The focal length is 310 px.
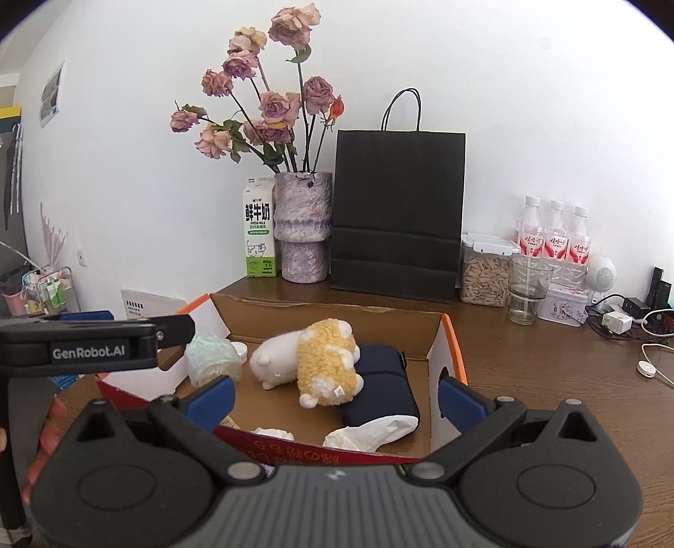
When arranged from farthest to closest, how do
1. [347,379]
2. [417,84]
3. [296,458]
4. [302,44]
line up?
[417,84]
[302,44]
[347,379]
[296,458]

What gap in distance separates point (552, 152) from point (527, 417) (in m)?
0.689

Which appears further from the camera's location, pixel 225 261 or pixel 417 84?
pixel 225 261

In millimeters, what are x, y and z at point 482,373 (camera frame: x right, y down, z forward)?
(189, 90, 372)

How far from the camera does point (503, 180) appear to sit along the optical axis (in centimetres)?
56.6

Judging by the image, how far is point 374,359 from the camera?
1.129 ft

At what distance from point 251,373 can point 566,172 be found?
2.376 ft

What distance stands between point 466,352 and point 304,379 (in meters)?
0.262

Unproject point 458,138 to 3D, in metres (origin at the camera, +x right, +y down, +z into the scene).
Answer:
(0.213, -0.294, 0.468)

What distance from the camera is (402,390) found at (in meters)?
0.299

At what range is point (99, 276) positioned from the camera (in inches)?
45.64

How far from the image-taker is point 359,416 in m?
0.270

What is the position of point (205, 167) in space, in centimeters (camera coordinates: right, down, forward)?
(-38.1, -39.4, 78.6)

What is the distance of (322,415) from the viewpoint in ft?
1.010

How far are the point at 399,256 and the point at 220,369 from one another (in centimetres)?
40.3

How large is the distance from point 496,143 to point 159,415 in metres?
0.713

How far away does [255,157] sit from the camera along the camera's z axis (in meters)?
0.728

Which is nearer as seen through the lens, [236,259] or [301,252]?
[301,252]

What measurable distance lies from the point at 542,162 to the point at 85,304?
2.014 m

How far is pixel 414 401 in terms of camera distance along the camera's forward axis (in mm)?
294

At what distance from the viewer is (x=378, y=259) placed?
60.7 cm

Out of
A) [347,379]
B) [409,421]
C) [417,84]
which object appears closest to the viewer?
[409,421]

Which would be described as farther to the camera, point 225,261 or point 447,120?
point 225,261
